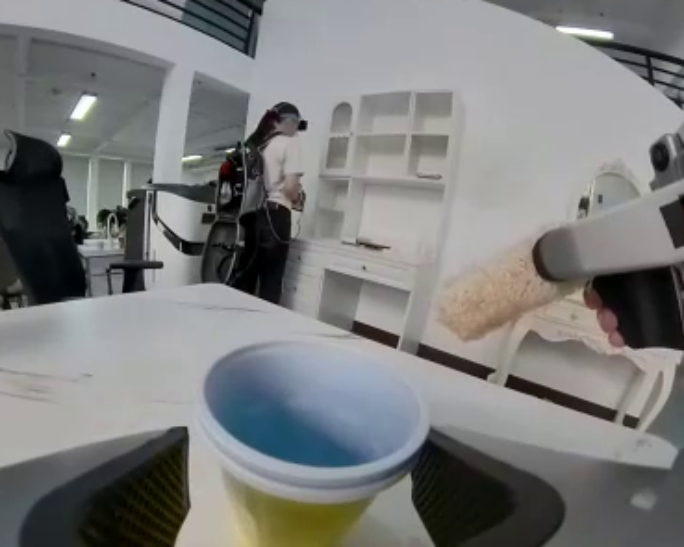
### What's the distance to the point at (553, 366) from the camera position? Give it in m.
1.666 m

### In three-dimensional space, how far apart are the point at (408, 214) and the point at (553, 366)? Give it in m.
1.492 m

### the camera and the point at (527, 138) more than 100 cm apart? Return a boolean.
True

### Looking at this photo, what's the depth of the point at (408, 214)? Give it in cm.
212.9 cm

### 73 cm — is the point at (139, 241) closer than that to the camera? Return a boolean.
False

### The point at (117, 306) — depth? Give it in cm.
30.3 cm

